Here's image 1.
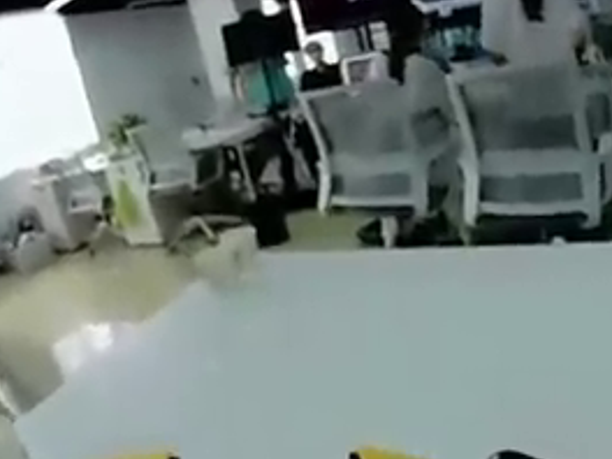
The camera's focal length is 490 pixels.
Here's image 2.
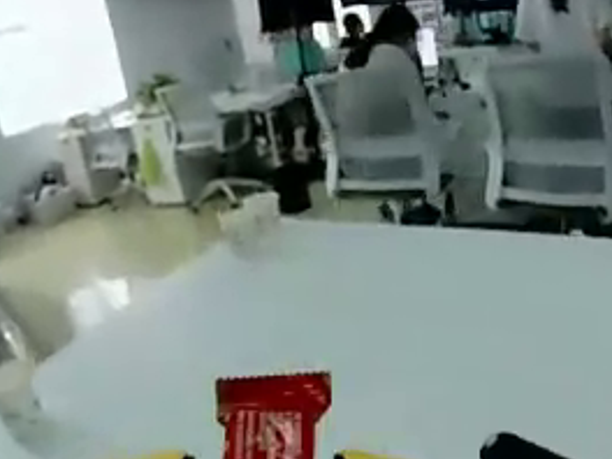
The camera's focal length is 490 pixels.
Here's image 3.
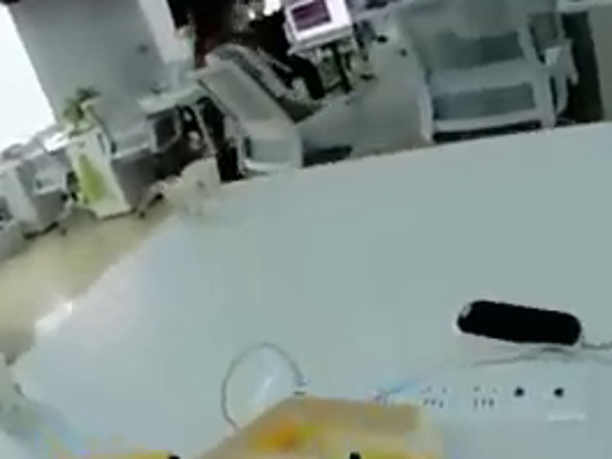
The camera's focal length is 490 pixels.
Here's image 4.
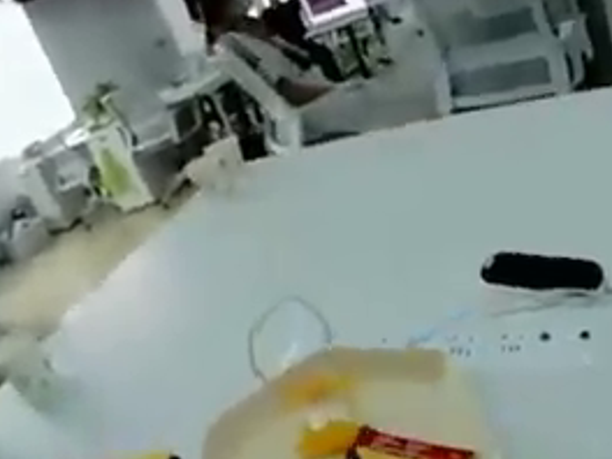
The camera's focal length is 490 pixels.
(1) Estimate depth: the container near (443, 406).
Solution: 1.1 feet
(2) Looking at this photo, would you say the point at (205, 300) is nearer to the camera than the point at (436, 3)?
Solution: yes
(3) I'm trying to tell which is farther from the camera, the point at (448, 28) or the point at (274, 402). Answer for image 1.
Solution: the point at (448, 28)
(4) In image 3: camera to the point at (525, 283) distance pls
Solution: 1.5 feet
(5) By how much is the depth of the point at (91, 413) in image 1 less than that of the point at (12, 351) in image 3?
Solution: 5.4 feet
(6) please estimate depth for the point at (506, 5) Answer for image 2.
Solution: 16.0 feet
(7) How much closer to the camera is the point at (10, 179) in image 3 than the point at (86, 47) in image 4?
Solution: 3.7 feet
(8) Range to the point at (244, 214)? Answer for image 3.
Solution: 2.9 feet
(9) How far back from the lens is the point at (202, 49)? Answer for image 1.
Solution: 19.4 feet
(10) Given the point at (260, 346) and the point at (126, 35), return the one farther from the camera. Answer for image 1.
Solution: the point at (126, 35)
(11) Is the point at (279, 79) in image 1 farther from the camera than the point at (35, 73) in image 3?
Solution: no
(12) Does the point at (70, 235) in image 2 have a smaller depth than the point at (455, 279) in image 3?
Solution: no
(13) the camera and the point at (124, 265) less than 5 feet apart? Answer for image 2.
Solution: no
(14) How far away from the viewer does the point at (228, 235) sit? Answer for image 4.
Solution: 2.6 feet
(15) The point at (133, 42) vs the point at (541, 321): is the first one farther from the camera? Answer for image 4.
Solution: yes
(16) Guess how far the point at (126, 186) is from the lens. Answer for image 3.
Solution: 12.0 feet
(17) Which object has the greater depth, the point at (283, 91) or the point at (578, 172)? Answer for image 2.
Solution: the point at (283, 91)
